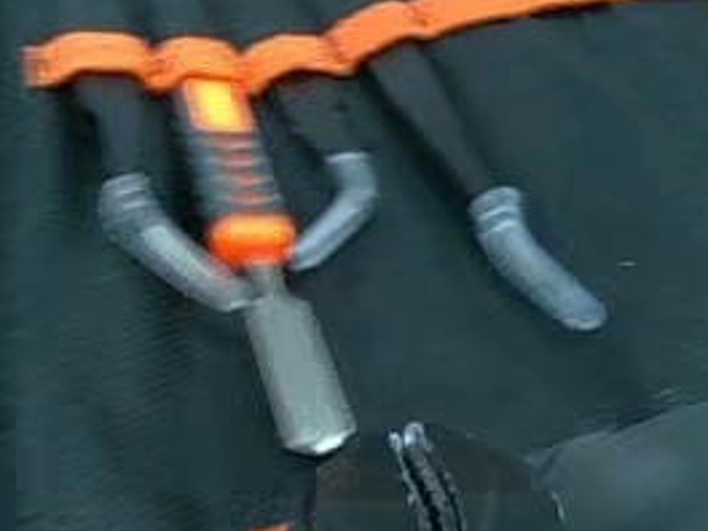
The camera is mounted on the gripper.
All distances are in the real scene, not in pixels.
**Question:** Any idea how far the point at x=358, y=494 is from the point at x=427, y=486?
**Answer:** 0.7 cm

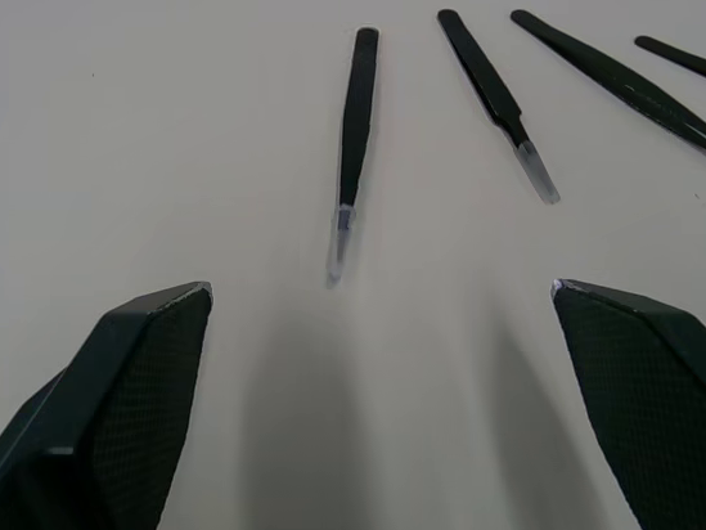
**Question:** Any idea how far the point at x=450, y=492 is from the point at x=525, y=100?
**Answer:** 13.7 cm

